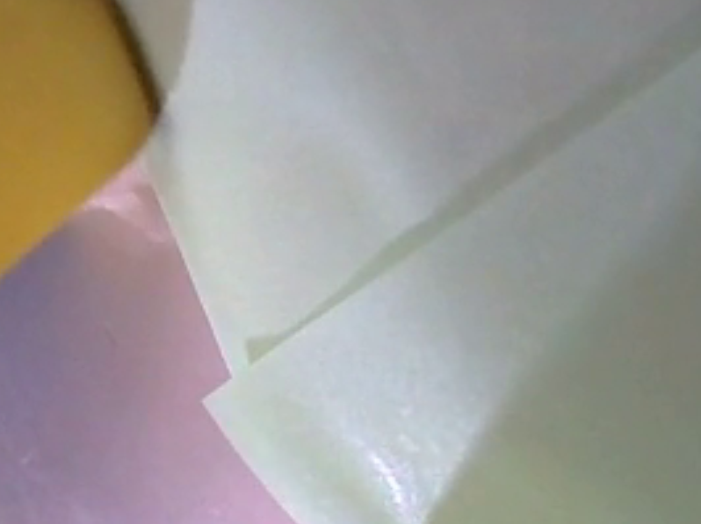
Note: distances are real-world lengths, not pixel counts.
Please compute the straight-line distance between point [562, 443] and point [420, 209]. Round it. 0.02 m
Estimate the distance from the camera to point [420, 209]. Round it. 0.07 m
Say the depth of point [262, 80]. Round it. 0.08 m
What's the camera depth reading for point [322, 53]? Round it. 0.07 m
What's the depth of point [652, 467] in this frame? Round it. 0.06 m
Tell me the distance from the viewpoint to point [562, 443]. Round it. 0.07 m
